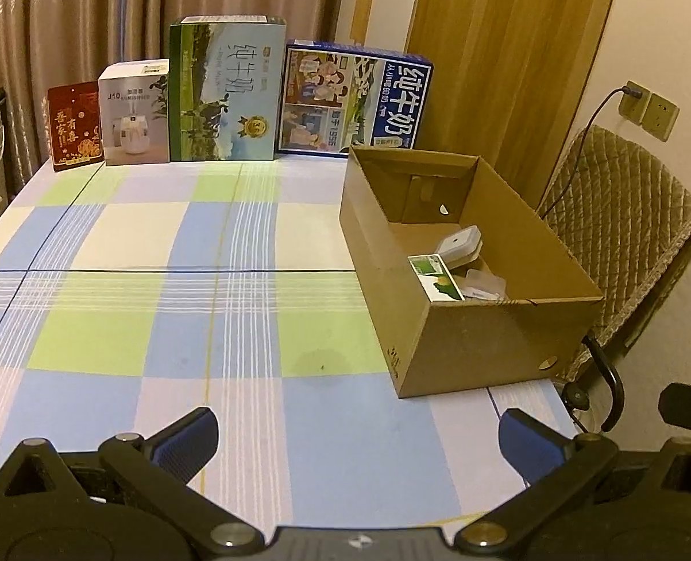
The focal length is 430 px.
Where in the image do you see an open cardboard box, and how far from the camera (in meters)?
[491, 334], 0.378 meters

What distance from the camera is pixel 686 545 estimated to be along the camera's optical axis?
0.041m

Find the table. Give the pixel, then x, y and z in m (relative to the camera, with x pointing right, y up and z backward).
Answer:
[170, 311], at (-0.205, -0.034, -0.472)

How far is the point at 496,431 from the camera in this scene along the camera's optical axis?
400mm

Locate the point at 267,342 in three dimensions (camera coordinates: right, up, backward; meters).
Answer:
(-0.084, -0.067, -0.457)

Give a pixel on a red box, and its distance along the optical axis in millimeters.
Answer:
(75, 124), 649 millimeters

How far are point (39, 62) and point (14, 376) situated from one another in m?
1.506

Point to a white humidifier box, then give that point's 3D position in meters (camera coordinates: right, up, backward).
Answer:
(135, 113), at (-0.376, 0.305, -0.667)

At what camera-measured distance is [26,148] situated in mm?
1351

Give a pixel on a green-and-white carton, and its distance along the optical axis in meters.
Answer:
(437, 276), 0.447 meters

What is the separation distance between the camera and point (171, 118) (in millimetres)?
692

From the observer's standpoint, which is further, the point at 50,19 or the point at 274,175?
the point at 50,19

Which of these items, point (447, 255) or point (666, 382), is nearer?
point (447, 255)

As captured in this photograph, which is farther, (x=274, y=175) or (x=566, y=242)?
(x=566, y=242)

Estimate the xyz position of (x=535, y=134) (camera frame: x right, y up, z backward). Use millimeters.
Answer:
(485, 385, -989)

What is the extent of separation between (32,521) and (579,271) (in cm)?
49.3

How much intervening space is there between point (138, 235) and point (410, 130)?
21.57 inches

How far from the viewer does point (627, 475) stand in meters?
0.072

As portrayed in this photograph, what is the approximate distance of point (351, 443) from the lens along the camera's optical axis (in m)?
0.374

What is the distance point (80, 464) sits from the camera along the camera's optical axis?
3.08 inches

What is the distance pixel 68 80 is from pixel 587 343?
187.6 centimetres

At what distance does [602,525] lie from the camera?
0.168ft
